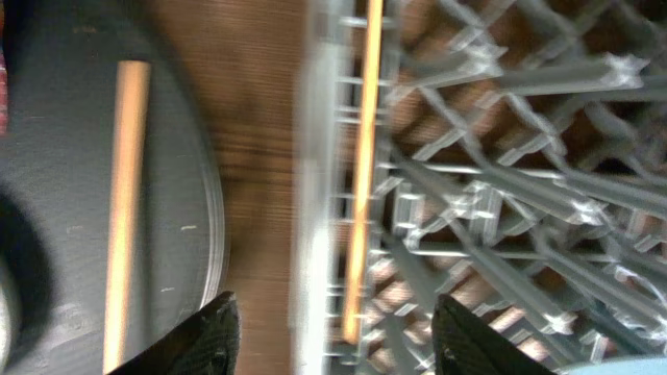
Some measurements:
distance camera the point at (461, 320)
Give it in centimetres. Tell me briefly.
From the lens, the point at (461, 320) is about 7.6 cm away.
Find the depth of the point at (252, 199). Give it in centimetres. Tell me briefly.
From the lens, the point at (252, 199) is about 22.4 cm away.
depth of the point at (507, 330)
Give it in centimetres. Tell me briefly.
The camera is separated from the point at (507, 330) by 23.8 cm.
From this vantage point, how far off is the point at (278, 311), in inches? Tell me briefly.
Along the camera's viewing axis, the point at (278, 311) is 9.6 in out.
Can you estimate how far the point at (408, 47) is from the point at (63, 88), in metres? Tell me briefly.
The estimated distance from the point at (408, 47) to the point at (63, 88) is 0.205 m.
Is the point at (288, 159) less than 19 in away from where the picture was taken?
Yes.
